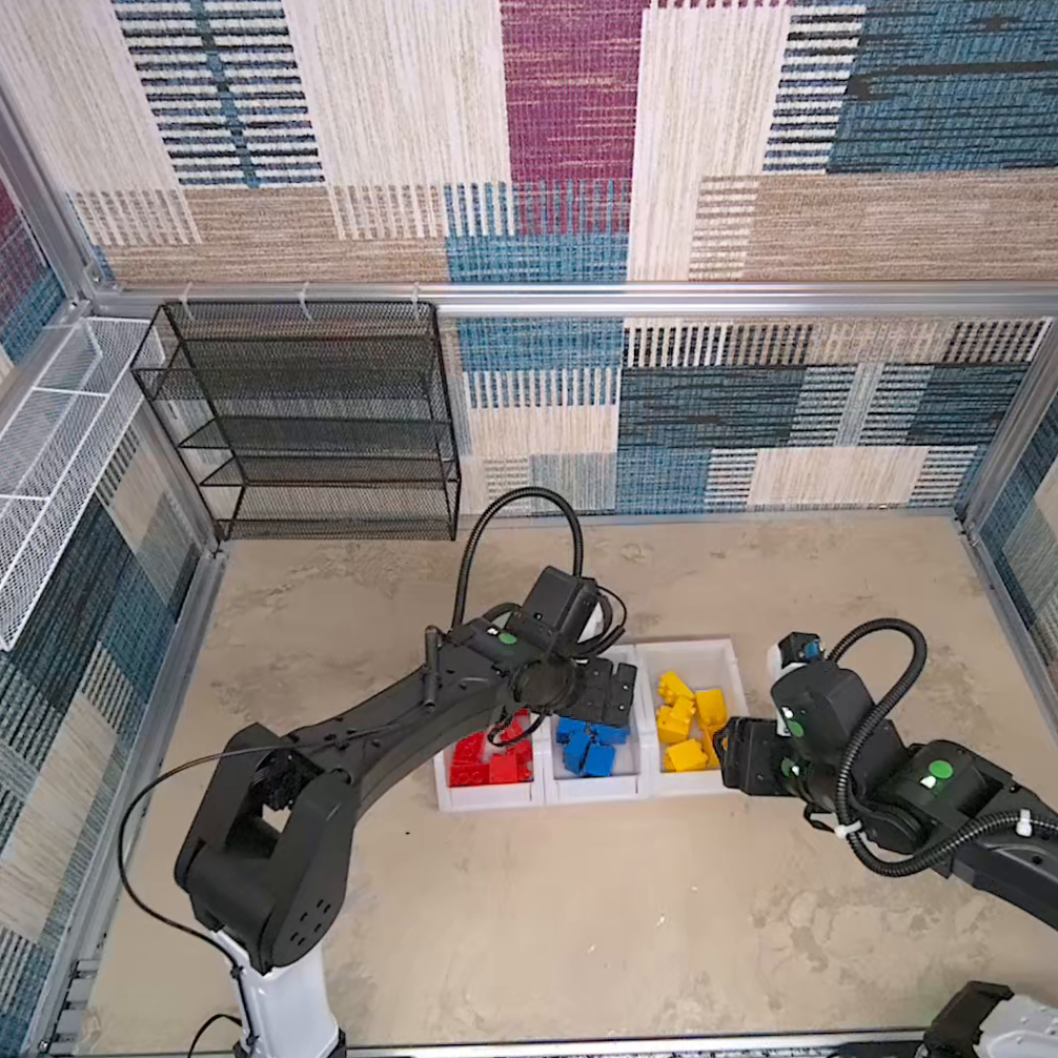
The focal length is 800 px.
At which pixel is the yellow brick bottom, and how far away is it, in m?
(684, 757), 0.930 m
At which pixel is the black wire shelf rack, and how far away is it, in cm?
(294, 421), 111.8 cm
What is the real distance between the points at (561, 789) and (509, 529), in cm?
48.0
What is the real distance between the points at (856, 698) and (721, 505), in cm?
70.2
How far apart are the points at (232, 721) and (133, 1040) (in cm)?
36.6
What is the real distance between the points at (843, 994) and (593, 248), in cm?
85.7
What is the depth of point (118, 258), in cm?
92.5
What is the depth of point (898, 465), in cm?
120.5
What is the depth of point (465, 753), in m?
0.955
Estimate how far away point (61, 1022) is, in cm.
82.0
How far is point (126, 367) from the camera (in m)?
0.862
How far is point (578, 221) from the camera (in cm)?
90.4
